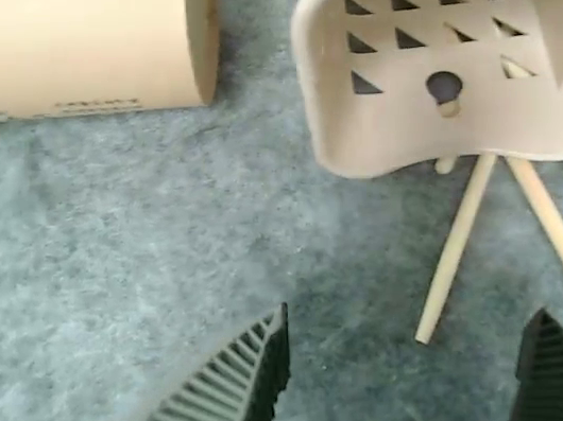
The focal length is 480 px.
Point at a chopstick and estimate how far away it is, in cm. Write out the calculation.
Pixel: (457, 244)
Edges: (420, 342), (487, 155)
Apparent size = √((487 - 420)² + (342 - 155)²) = 199 px
True size ≈ 6.0 cm
Distance from the camera = focal length × true size / apparent size = 480 × 6.0 / 199 = 14.5 cm
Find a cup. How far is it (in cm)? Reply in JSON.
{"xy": [104, 41], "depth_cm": 11.7}
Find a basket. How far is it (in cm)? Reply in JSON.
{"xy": [508, 128], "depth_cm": 14.3}
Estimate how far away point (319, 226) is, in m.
0.145
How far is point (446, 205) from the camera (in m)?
0.145
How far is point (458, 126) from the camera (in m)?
0.144
